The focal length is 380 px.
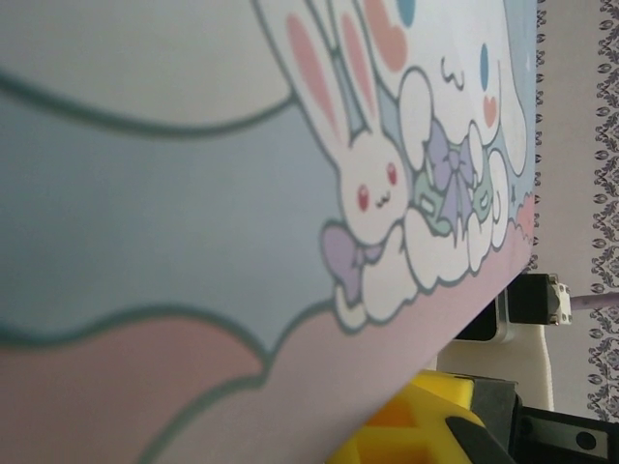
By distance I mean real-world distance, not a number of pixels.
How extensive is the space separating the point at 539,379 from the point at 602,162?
1.596 ft

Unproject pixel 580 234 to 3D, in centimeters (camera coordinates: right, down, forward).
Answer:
(37.8, -0.1, 51.2)

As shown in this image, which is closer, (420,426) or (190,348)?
(190,348)

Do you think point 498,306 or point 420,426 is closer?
point 420,426

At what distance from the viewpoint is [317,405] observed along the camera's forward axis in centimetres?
5.4

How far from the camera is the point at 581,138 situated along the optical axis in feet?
1.703

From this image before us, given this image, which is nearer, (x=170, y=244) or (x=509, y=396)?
(x=170, y=244)

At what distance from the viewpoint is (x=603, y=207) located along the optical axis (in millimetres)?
502

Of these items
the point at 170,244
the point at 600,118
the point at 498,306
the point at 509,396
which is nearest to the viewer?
the point at 170,244

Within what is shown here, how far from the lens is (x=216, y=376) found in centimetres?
4.2

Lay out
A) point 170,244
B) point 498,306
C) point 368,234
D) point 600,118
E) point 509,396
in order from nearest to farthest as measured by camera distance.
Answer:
point 170,244 → point 368,234 → point 509,396 → point 498,306 → point 600,118

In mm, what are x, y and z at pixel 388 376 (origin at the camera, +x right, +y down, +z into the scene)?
(15, 25, 66)

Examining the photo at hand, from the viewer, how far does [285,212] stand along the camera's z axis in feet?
0.160

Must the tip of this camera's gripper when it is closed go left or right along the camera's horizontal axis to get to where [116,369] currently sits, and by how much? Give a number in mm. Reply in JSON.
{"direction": "left", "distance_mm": 18}

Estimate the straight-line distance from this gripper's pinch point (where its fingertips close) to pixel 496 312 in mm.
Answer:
112

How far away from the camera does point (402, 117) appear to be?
0.066 meters

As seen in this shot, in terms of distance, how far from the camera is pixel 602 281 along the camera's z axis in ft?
1.630

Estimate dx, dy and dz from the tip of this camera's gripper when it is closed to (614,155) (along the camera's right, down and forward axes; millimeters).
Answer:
(413, -141, 406)

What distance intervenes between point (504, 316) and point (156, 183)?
6.77 inches

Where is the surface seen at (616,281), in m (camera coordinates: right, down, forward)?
(0.408, 0.061, 0.489)

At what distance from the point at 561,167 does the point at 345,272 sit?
1.969 feet

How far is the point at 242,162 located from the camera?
4.4 centimetres

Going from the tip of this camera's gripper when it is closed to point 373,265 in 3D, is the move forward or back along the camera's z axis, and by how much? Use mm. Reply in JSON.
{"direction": "back", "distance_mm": 33}

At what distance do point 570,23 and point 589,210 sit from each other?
0.268m

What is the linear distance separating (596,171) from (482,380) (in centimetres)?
53.6

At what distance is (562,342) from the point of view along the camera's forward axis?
514mm
